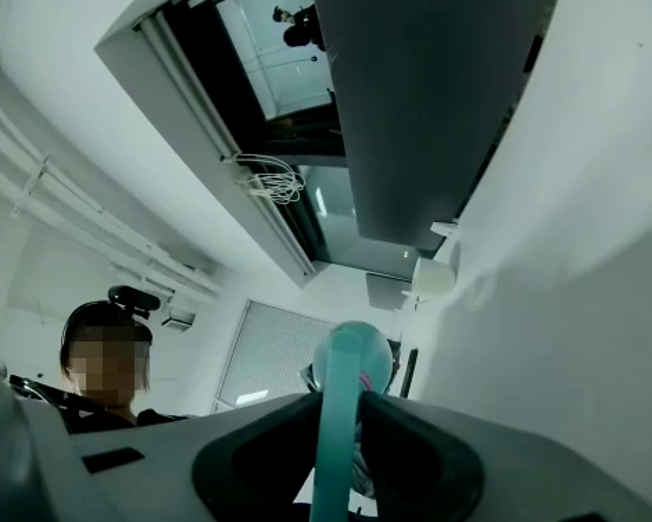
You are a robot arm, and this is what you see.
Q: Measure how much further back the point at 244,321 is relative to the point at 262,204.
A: Roughly 0.85 m.
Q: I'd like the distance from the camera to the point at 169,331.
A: Roughly 2.05 m.
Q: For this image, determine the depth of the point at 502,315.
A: Roughly 0.18 m.
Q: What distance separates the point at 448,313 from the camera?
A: Roughly 0.38 m.
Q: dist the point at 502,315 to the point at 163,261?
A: Roughly 2.18 m.
